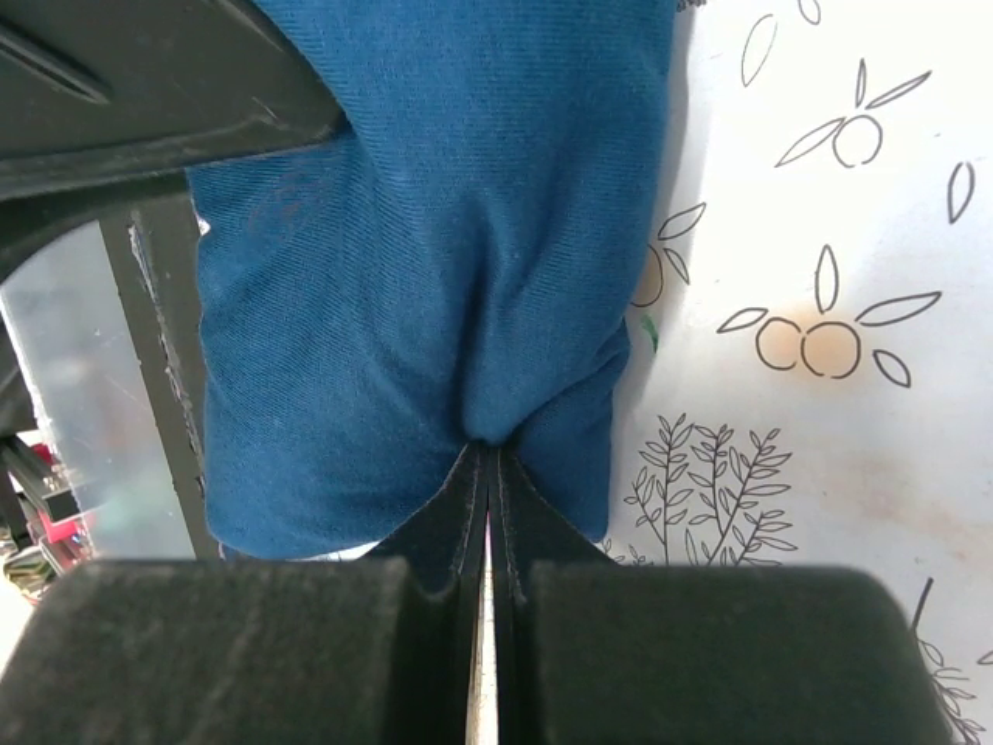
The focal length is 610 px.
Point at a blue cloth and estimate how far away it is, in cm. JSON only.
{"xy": [419, 280], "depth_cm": 11.2}
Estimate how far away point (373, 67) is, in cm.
9.2
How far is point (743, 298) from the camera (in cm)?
10.5
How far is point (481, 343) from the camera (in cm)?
12.1
